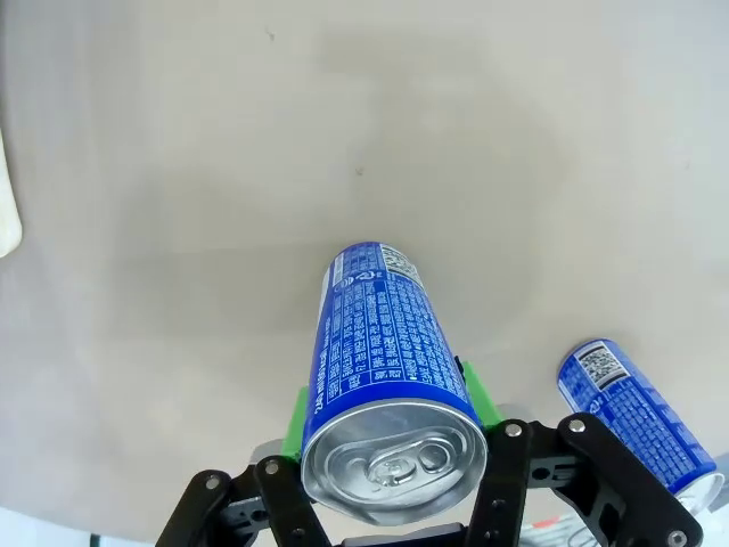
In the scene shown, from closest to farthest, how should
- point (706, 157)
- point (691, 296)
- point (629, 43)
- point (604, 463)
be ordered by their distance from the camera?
point (604, 463), point (629, 43), point (706, 157), point (691, 296)

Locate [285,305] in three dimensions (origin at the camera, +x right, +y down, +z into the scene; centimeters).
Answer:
(-4.9, 0.7, 23.0)

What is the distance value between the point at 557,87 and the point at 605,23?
5.3 centimetres

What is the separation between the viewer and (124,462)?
28.6cm

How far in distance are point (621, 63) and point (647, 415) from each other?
0.638ft

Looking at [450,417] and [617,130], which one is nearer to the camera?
[450,417]

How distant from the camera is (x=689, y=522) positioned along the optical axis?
6.0cm

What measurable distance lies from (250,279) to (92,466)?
257mm

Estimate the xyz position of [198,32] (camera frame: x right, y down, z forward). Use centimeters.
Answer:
(-8.6, -12.9, 16.3)

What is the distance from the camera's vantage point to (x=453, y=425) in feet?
0.336

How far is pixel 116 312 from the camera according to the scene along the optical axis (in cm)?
22.7

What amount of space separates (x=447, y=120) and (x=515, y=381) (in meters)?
0.172

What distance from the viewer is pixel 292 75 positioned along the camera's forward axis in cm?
17.7

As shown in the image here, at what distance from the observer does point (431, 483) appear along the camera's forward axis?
0.111 metres

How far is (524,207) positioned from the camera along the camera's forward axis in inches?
8.32

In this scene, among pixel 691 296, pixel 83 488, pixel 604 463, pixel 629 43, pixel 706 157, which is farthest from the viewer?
pixel 83 488

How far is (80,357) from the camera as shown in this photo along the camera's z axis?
24.0cm

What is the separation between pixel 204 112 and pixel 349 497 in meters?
0.183

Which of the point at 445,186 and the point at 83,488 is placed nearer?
the point at 445,186

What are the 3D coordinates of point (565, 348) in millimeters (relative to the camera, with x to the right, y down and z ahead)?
(129, 37, 253)

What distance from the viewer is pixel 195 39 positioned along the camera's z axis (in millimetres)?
164

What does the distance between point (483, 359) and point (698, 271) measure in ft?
0.584

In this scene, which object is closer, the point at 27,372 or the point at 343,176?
the point at 343,176
